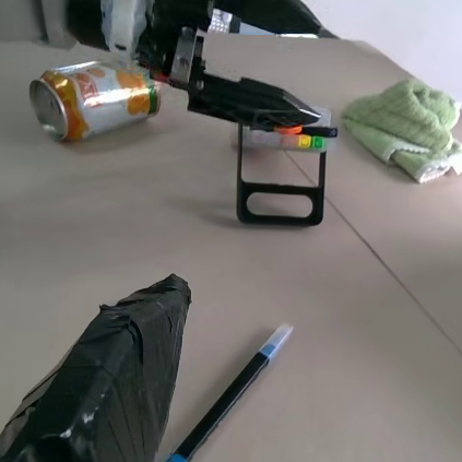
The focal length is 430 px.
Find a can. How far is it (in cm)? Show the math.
Location: (95, 95)
Edges: (86, 62), (104, 132)
Apparent size = sqrt((104 - 86)^2 + (132 - 62)^2) = 72 px
Actual size: about 6.3 cm
Distance = focal length * actual size / apparent size = 430 * 6.3 / 72 = 37.6 cm
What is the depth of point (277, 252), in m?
0.355
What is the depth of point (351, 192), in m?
0.446
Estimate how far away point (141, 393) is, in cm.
7.3
